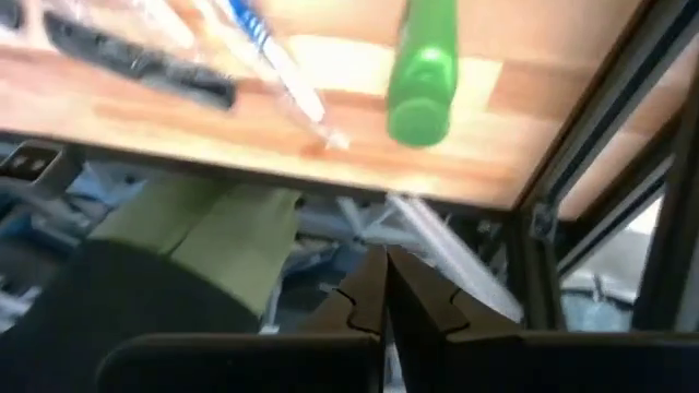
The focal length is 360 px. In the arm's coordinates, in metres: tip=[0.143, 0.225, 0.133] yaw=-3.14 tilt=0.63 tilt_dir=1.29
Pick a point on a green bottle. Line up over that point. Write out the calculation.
Green bottle: at (426, 67)
Going straight down, the gripper lands at: (407, 153)
Gap right in the image ≈ 0.002 m
Gap up in the image ≈ 0.025 m
Image right, in the arm's axes = (cos(yaw), sin(yaw)) = (cos(-3.14), sin(-3.14)) = (-1.000, -0.002)
Image up, in the arm's axes = (-sin(yaw), cos(yaw)) = (0.002, -1.000)
Move = gap right × image right + gap up × image up = 0.002 × (-1.000, -0.002) + 0.025 × (0.002, -1.000) = (-0.002, -0.025) m
Target = tip + move = (0.143, 0.225) + (-0.002, -0.025) = (0.141, 0.200) m
Length of the move = √((-0.002)² + (-0.025)²) = 0.025 m
Lined up already (within 0.02 m)? 0.025 ≥ 0.02, so no
